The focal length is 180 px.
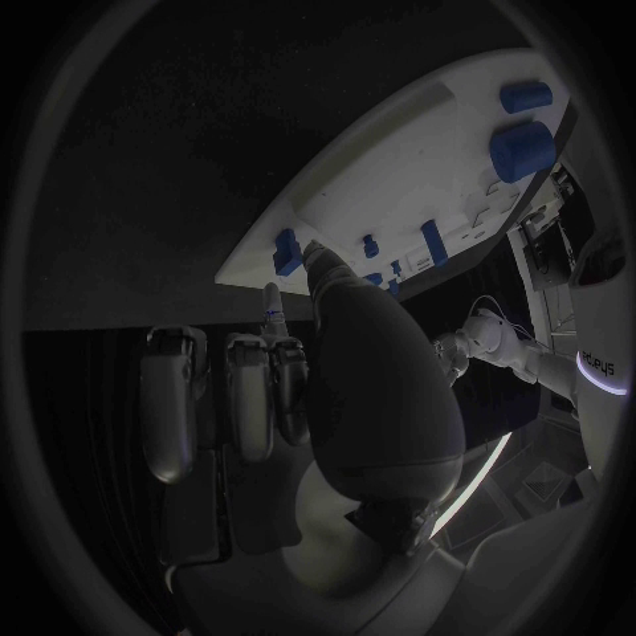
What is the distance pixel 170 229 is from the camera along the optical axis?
0.099 m

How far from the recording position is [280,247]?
13.7 cm

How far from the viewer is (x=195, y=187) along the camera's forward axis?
8.3 centimetres

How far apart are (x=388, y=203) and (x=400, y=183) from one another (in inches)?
0.70

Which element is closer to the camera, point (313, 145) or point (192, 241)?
point (313, 145)

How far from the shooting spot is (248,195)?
10.5 cm

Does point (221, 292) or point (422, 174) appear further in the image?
point (221, 292)

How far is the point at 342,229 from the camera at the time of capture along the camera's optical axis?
0.134 meters

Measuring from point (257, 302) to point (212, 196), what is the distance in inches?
7.23

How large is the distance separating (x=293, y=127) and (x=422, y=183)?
0.093 metres

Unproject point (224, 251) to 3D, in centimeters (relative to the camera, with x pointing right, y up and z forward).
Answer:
(-8.1, 4.8, 14.4)

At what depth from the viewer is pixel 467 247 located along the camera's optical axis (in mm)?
289

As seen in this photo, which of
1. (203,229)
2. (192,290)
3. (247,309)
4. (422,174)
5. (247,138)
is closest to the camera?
(247,138)

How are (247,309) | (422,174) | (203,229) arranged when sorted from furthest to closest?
1. (247,309)
2. (203,229)
3. (422,174)

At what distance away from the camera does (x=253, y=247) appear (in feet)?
0.472

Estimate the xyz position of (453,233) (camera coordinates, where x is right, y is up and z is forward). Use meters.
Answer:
(0.214, 0.103, 0.212)

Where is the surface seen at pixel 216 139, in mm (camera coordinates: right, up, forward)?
(-50, 73, 65)

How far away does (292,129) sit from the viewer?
0.075 m

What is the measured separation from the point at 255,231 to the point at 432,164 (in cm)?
13.5

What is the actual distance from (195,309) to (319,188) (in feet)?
0.727

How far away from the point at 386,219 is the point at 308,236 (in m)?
0.069

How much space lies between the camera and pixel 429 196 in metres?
0.116

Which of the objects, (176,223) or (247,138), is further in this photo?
(176,223)
